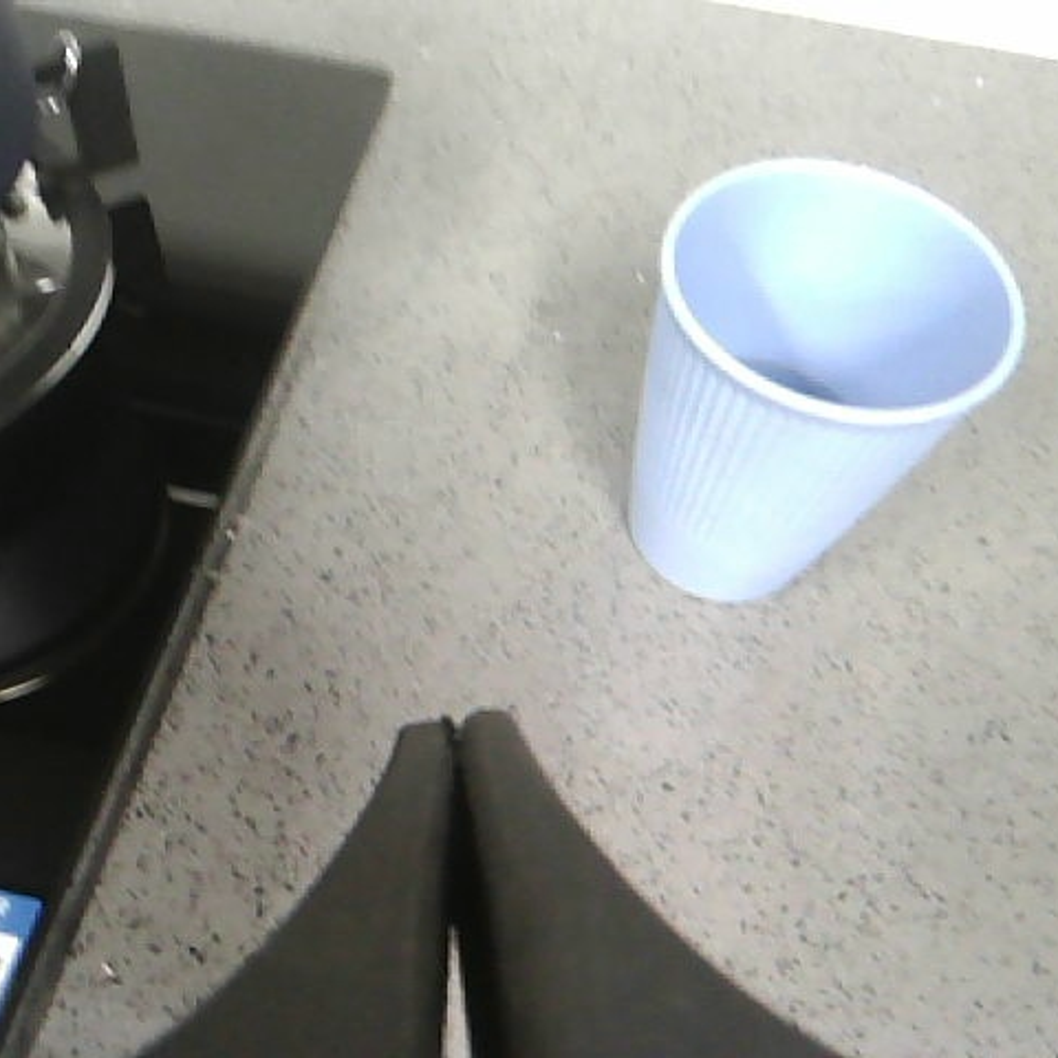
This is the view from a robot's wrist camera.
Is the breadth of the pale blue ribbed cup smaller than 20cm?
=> yes
